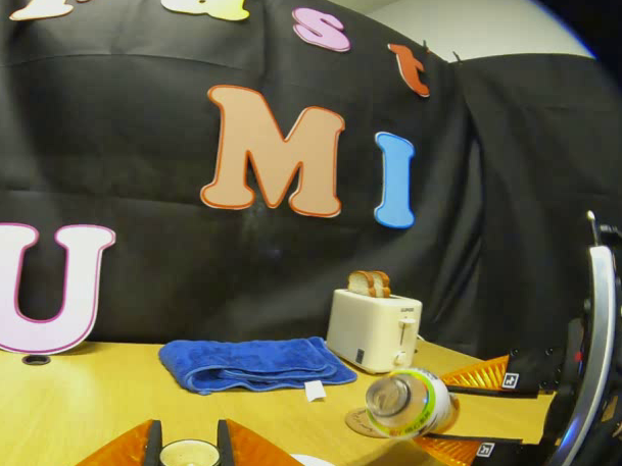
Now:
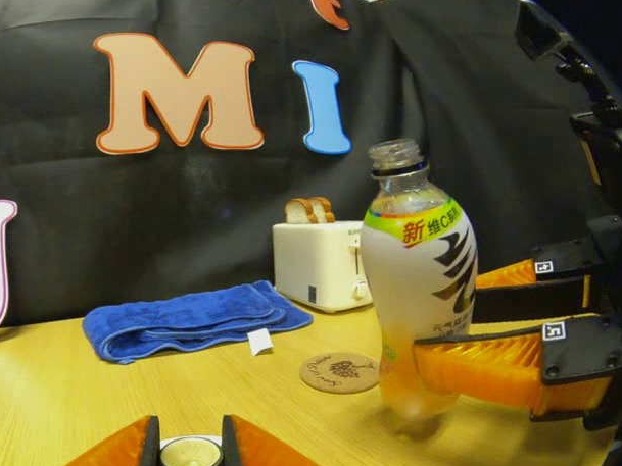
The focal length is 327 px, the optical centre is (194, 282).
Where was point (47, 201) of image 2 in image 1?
[143, 235]
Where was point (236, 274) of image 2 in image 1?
[294, 327]
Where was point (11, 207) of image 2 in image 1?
[110, 236]
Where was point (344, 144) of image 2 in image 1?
[408, 219]
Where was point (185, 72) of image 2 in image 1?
[284, 136]
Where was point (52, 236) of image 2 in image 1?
[141, 267]
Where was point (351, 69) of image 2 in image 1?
[426, 141]
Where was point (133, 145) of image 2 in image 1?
[231, 201]
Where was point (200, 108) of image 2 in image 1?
[292, 173]
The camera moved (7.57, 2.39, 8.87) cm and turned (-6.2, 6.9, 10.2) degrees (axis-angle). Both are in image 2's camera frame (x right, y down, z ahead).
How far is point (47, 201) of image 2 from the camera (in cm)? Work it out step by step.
In image 1: (143, 235)
Lens distortion: too large to triangulate
Estimated depth ≈ 60.0 cm
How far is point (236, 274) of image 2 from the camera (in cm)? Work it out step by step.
In image 1: (294, 327)
Lens distortion: too large to triangulate
Estimated depth ≈ 79.3 cm
